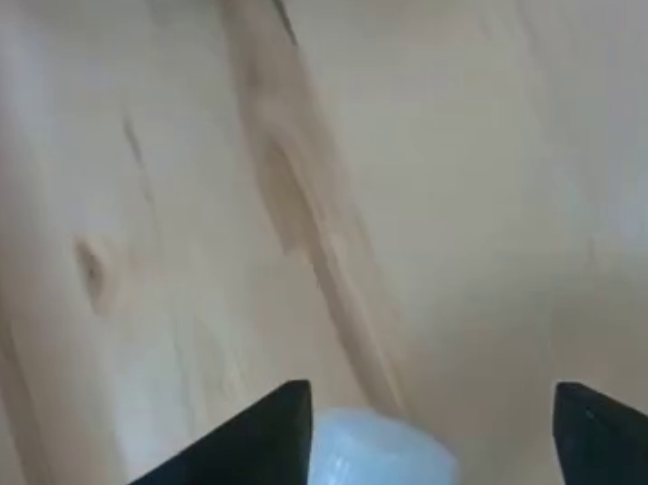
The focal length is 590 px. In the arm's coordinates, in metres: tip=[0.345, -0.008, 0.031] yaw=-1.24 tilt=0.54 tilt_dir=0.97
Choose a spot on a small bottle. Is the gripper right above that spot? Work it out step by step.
Small bottle: pixel (382, 471)
Where the gripper would land: (469, 395)
Gap right in the image: about -0.020 m
Gap up in the image: about -0.018 m
Image right, in the arm's axes = (cos(yaw), sin(yaw)) = (cos(-1.24), sin(-1.24)) = (0.325, -0.946)
Image up, in the arm's axes = (-sin(yaw), cos(yaw)) = (0.946, 0.325)
Move = gap right * image right + gap up * image up = -0.020 * (0.325, -0.946) + (-0.018) * (0.946, 0.325) = (-0.024, 0.013) m
Goal = tip + move = (0.345, -0.008) + (-0.024, 0.013) = (0.321, 0.005) m
Distance to move = sqrt((-0.024)^2 + 0.013^2) = 0.027 m
Lined up (within 0.02 m)? 0.027 >= 0.02, so no
